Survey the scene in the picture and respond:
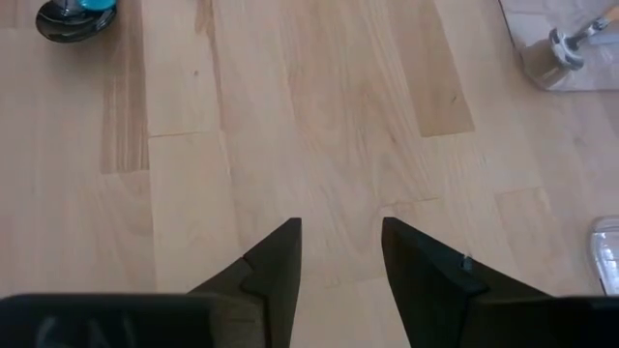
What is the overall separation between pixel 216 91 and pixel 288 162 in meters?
0.068

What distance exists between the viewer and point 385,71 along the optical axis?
0.240m

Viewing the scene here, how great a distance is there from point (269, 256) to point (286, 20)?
0.209 metres

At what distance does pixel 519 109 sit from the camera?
25.8cm

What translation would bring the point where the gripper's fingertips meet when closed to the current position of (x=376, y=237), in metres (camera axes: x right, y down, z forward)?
(0.032, 0.022, 0.095)

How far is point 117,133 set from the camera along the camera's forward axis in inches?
7.42

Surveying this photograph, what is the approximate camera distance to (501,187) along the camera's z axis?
0.234 metres

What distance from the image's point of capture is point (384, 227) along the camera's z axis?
0.105m

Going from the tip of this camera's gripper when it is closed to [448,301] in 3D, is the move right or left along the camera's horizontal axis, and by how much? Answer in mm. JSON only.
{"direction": "right", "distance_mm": 18}

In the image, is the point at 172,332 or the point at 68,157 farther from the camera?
the point at 68,157

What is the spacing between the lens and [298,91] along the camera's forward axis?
0.724ft

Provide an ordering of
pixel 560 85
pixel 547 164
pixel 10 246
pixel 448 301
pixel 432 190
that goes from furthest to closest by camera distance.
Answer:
1. pixel 560 85
2. pixel 547 164
3. pixel 432 190
4. pixel 10 246
5. pixel 448 301

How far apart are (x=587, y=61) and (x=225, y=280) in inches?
14.71

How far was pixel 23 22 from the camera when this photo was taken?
0.638 feet

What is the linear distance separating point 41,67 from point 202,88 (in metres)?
0.095

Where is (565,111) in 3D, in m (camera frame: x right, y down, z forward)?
(0.219, -0.055, 0.267)

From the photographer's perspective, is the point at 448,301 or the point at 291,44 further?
the point at 291,44

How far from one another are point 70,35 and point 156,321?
205 mm

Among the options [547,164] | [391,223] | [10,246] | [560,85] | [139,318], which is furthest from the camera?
[560,85]

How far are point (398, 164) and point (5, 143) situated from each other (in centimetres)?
23.9

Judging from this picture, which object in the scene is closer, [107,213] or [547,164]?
[107,213]

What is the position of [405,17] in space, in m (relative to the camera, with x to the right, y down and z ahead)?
(0.079, -0.130, 0.258)

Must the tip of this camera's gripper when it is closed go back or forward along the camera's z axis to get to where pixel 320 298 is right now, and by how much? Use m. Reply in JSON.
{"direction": "forward", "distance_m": 0.078}

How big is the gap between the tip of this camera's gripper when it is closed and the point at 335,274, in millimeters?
94

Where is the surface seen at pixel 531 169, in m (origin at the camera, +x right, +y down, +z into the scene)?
(0.173, -0.005, 0.244)

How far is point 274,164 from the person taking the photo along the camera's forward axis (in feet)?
0.667

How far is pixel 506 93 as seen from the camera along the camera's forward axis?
0.851ft
